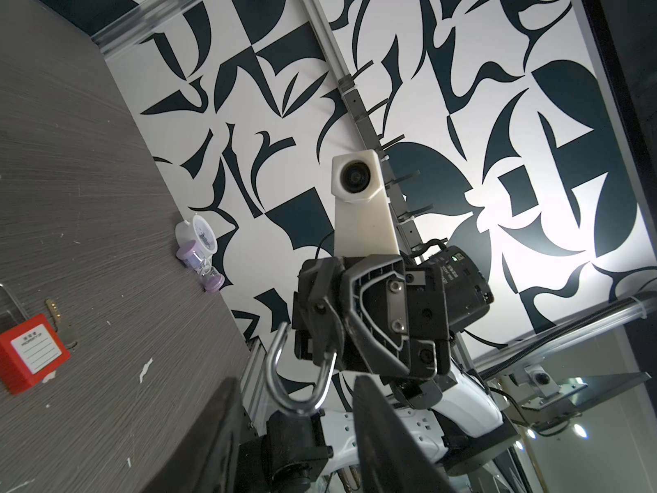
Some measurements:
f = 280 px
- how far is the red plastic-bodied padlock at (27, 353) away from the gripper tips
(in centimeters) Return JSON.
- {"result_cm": 25.3}
